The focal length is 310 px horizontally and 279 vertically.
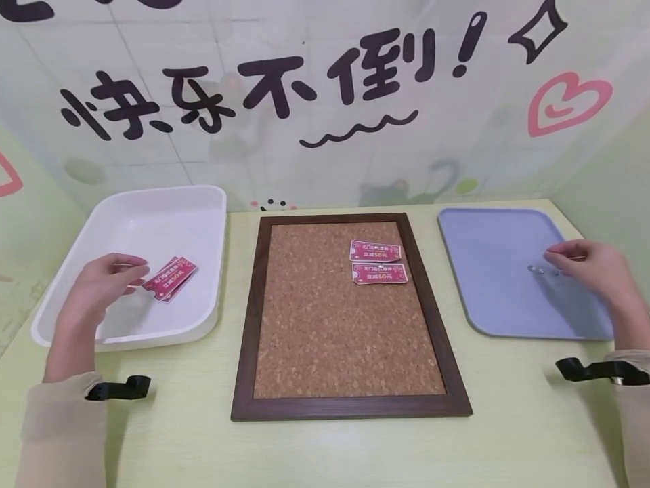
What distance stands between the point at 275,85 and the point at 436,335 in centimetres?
46.3

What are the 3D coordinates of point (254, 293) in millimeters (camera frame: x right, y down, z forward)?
(-115, 89, 513)

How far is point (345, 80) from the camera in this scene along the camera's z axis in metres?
0.457

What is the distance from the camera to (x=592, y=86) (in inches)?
19.24

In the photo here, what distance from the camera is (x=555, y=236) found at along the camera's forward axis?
59.5 centimetres

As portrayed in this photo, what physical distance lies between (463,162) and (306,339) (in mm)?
447

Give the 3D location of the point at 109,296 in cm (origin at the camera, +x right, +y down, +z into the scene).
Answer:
(-26.4, 7.1, 38.1)

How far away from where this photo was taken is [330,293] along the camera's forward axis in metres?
0.515

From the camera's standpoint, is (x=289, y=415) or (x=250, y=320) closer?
(x=289, y=415)

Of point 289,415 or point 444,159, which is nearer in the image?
point 289,415

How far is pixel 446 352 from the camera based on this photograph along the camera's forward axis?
1.454ft

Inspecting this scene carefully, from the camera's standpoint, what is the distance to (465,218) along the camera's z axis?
62.5cm

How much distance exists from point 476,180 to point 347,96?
1.051 feet

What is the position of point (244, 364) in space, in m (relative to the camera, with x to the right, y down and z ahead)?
(-0.110, 0.184, 0.431)

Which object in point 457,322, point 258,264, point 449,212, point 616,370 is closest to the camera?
point 616,370

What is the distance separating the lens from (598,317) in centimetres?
48.0

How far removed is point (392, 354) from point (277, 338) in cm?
16.6

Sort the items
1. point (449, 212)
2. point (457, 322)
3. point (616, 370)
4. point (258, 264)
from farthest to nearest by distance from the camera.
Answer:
1. point (449, 212)
2. point (258, 264)
3. point (457, 322)
4. point (616, 370)

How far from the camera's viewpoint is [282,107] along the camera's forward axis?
1.586ft

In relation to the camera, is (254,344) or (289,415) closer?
(289,415)

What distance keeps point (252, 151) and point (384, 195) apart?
283 mm

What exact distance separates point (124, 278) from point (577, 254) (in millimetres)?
644

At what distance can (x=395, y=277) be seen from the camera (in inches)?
20.87
